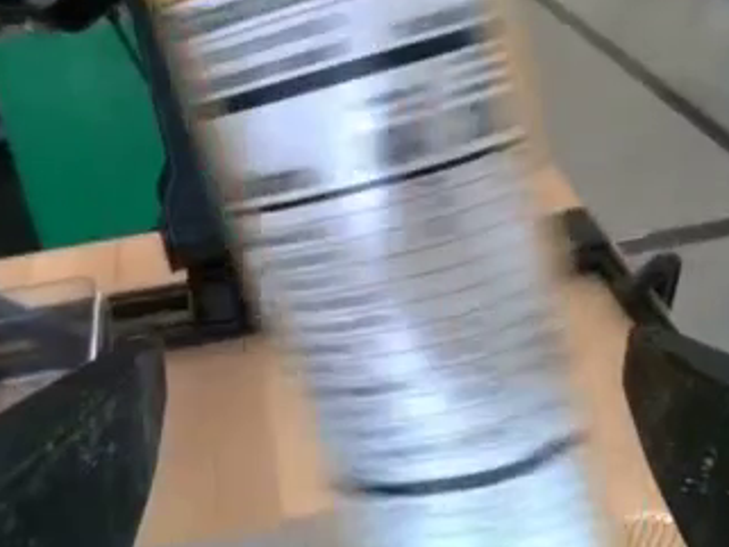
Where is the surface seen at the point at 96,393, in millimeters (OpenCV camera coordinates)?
(-30, 14, 82)

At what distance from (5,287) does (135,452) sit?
0.779 meters

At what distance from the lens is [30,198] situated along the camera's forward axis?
6.661ft

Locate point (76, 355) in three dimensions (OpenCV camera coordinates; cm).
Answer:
(-27.1, 7.7, 67.8)

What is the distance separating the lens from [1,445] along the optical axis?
6.9 centimetres

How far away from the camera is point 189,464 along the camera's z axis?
0.599 m

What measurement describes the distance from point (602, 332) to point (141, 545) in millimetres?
433

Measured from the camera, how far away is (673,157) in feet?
8.298

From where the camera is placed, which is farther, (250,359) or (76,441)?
(250,359)

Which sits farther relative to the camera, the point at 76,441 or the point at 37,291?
the point at 37,291

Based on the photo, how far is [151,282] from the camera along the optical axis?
0.764 m

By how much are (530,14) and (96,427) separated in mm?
3835

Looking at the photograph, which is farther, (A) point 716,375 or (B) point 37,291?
(B) point 37,291

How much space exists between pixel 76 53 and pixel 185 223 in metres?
1.402

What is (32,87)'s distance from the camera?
1.842m

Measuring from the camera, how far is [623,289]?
28.25 inches

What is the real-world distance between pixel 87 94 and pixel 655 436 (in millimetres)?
1979

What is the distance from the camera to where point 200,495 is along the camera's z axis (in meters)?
0.575

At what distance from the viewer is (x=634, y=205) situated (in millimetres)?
2326

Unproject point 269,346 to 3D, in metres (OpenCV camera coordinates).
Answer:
(-0.092, 0.068, 0.701)

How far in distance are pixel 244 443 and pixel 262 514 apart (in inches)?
2.76
